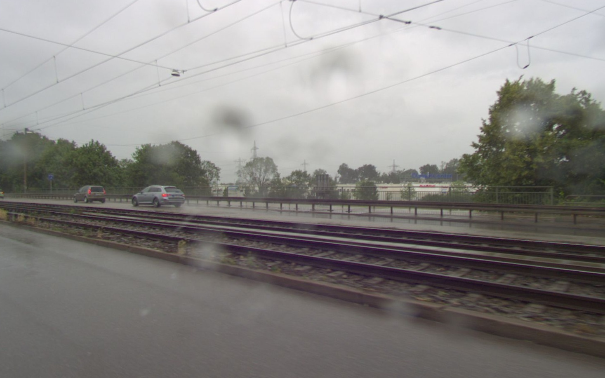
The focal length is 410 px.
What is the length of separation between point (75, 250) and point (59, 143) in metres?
80.3

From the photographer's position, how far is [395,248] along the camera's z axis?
9204 millimetres

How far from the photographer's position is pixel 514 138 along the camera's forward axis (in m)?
24.8

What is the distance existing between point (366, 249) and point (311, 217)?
15073mm

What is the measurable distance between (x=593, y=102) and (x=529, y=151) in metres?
4.31

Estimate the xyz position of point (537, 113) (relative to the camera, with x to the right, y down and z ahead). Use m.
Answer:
(13.02, -4.04, 22.61)

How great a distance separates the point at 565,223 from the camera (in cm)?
1898

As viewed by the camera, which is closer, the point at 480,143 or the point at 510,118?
the point at 510,118

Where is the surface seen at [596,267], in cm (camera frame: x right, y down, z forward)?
(488, 126, 681)

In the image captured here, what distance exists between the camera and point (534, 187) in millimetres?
23003

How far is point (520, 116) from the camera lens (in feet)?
76.1

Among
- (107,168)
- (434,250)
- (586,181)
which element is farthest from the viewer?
(107,168)

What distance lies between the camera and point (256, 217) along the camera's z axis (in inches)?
874

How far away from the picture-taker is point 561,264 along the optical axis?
272 inches

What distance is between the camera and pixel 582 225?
16.1 meters

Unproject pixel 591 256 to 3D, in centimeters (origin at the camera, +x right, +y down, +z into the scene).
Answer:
(561, 127, 797)

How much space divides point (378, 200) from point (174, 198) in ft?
42.5

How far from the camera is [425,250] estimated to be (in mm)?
8593

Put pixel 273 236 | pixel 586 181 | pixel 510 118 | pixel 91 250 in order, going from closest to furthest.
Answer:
pixel 91 250
pixel 273 236
pixel 510 118
pixel 586 181

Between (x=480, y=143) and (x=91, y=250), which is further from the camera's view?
(x=480, y=143)

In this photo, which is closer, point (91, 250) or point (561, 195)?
point (91, 250)

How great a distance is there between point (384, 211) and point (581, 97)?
1289cm

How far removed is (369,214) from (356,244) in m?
14.5
